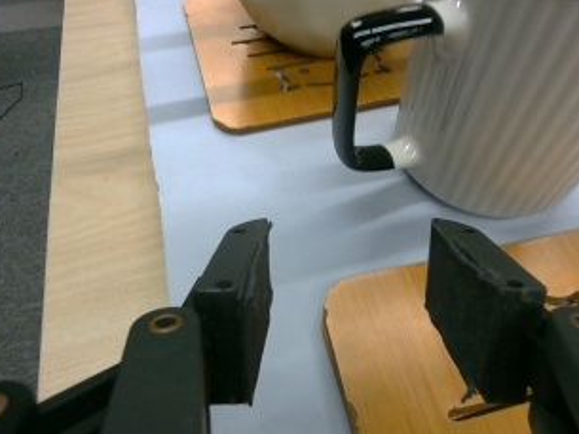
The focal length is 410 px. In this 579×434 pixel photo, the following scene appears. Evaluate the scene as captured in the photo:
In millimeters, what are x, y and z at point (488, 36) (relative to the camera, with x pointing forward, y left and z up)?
(115, -57, 52)

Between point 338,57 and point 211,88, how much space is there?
119 mm

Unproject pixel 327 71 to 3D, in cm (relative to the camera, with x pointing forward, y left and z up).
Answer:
(22.9, -2.2, 8.2)

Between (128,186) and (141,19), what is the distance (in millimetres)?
126

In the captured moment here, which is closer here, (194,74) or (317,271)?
(317,271)

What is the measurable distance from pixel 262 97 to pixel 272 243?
0.088 m

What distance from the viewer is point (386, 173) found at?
0.622 ft

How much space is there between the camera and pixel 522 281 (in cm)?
6.9

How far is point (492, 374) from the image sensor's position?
70mm

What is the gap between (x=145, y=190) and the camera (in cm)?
21.3

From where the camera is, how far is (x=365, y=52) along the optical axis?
11.5 cm

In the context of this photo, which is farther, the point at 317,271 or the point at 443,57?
the point at 317,271

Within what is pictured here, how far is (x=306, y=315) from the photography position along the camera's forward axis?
0.494 ft

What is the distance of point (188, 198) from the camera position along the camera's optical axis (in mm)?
185

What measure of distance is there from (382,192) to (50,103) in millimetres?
1333

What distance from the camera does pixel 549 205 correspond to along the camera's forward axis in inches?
6.52

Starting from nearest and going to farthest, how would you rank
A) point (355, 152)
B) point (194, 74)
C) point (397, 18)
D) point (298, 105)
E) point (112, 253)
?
point (397, 18)
point (355, 152)
point (112, 253)
point (298, 105)
point (194, 74)

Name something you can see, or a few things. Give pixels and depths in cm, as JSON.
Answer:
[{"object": "ribbed white mug", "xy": [541, 108], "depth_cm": 12.1}, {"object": "empty wooden coaster", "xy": [399, 372], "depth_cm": 13.0}]
